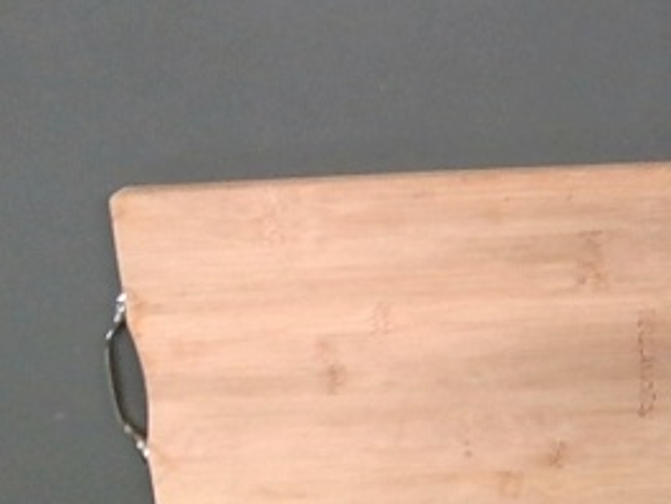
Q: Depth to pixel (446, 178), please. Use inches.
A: approx. 21.7in
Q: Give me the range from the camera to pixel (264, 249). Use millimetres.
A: approx. 577mm
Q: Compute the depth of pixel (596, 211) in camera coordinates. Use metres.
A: approx. 0.542m
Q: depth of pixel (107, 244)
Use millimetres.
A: approx. 600mm
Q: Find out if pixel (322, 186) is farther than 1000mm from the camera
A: nope
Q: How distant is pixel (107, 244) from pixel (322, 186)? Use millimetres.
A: approx. 135mm
